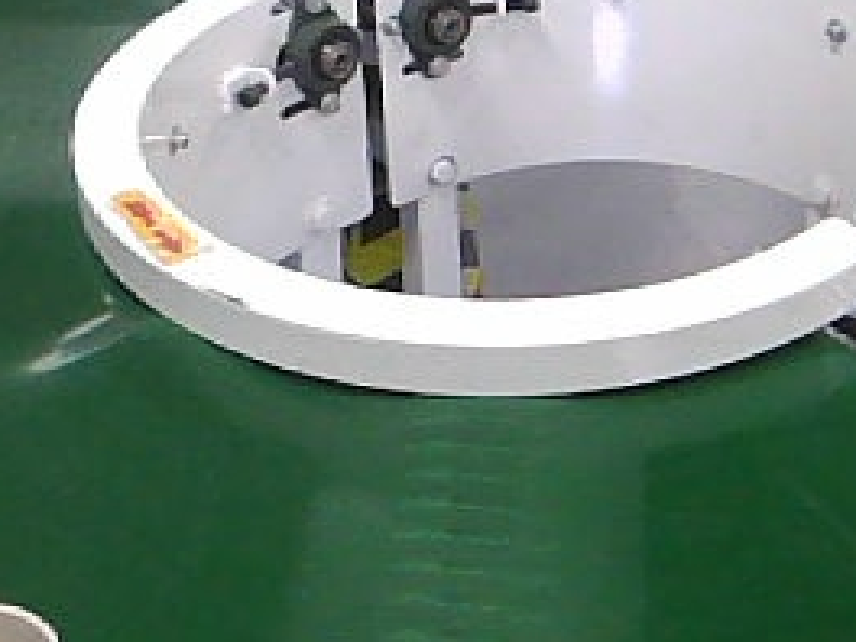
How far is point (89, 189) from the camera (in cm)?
96.5
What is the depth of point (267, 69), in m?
1.20
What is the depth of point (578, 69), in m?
1.39
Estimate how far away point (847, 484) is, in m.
0.77
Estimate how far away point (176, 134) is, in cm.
110.6
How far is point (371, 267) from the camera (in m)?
1.96
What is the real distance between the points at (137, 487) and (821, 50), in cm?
69.2
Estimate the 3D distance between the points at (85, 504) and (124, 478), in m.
0.02
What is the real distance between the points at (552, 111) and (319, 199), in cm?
22.7
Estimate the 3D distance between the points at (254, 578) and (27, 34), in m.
0.65
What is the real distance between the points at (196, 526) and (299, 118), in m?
0.54
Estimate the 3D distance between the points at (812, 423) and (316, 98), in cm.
56.9
